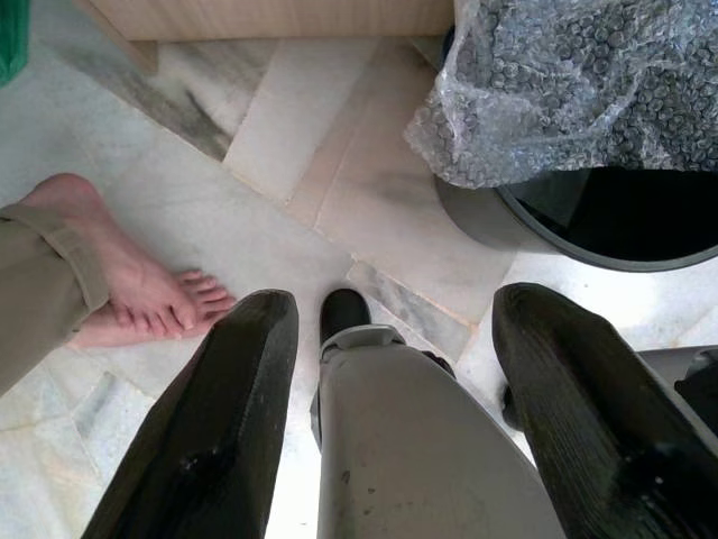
1. Can you tell me which is farther away, the surface at column 134, row 66 or the surface at column 697, row 29? Tell me briefly.
Looks like the surface at column 134, row 66.
2. What distance is the surface at column 316, row 211 from the camera at in cm? Roughly is fine. Tell me briefly.
64 centimetres.
3. Given 160 centimetres, is the surface at column 64, row 515 nearer the camera than that? Yes or no?
yes
